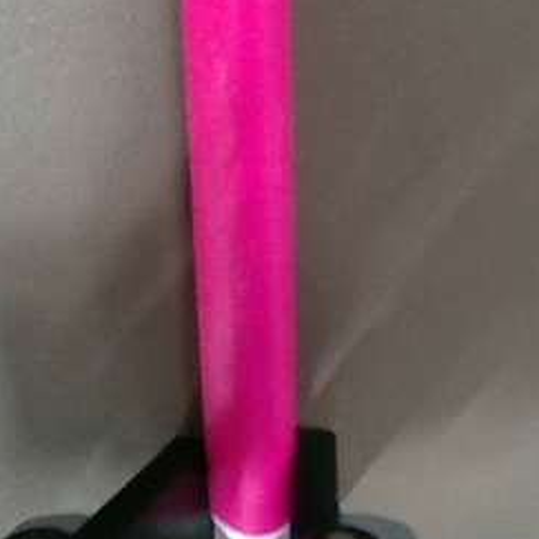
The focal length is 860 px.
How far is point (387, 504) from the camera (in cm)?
16.2
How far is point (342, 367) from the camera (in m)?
0.152
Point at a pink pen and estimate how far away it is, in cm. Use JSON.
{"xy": [242, 191], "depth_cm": 12.8}
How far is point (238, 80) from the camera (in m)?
0.123
